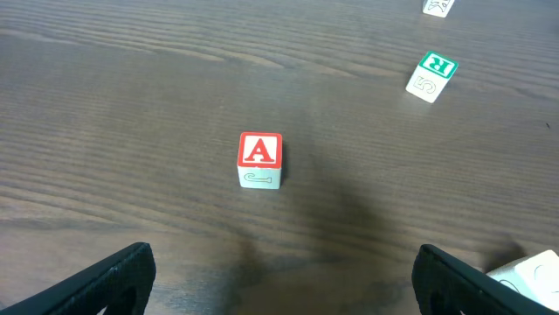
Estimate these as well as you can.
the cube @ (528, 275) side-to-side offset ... right by 14.2 centimetres
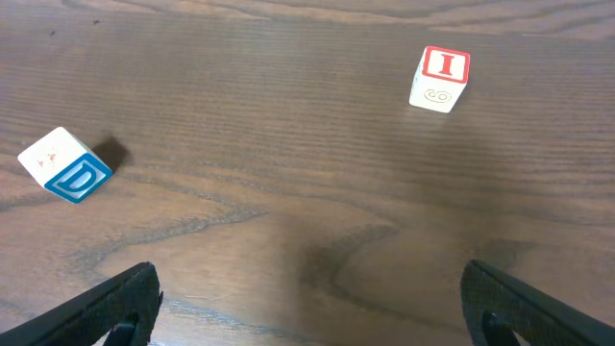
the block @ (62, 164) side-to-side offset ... left by 14.1 centimetres
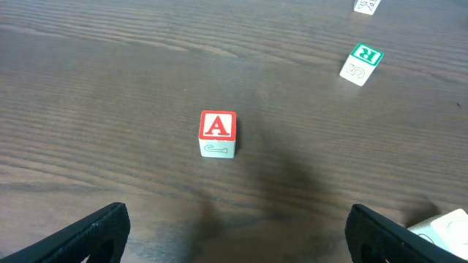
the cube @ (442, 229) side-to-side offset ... right by 14.2 centimetres
